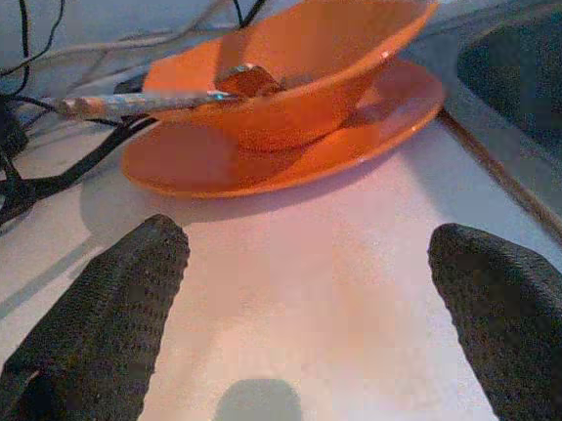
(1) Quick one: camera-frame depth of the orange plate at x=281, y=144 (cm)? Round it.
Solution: Roughly 25 cm.
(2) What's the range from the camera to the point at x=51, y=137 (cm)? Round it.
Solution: 44 cm from the camera.
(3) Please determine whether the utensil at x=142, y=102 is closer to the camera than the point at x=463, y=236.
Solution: nope
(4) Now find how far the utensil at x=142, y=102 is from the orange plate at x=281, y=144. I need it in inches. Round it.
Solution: Just about 5 in.
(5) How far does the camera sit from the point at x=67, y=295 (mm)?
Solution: Close to 68 mm.
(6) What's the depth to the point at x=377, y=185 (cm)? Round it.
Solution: 22 cm from the camera.
